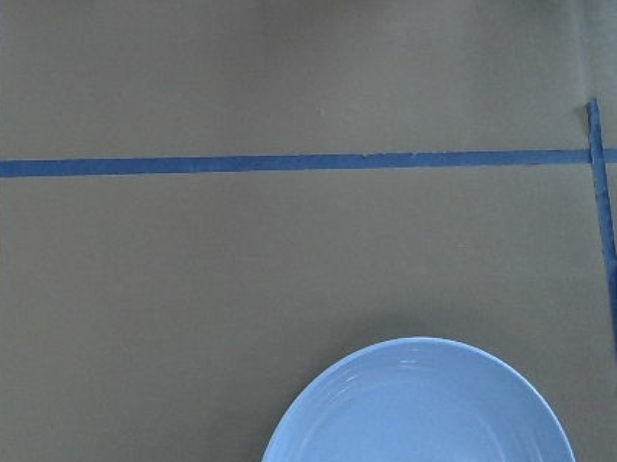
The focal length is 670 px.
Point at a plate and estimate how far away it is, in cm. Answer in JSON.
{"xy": [415, 420], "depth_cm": 40.0}
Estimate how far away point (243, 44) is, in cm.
41.3
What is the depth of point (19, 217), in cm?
38.0
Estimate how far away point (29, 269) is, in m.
0.378
